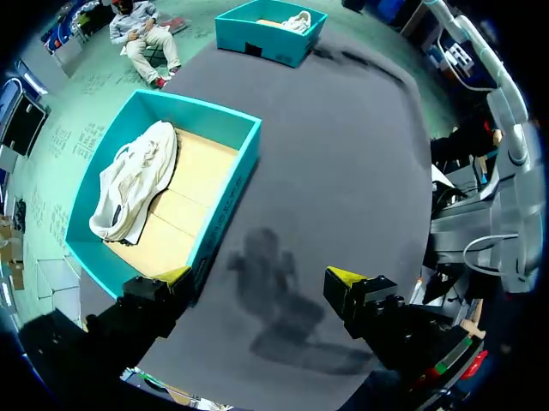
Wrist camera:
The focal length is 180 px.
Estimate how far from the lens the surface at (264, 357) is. The surface at (264, 357) sits 323 mm from the camera.
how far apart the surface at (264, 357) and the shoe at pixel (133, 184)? The straight-line distance between the surface at (264, 357) and the shoe at pixel (133, 184) is 474 mm.
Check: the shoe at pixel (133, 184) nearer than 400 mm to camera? Yep.
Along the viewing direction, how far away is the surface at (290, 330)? The picture puts the surface at (290, 330) at a depth of 343 mm.
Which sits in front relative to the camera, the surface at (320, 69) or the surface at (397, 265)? Of the two, the surface at (320, 69) and the surface at (397, 265), the one nearest the camera is the surface at (397, 265).
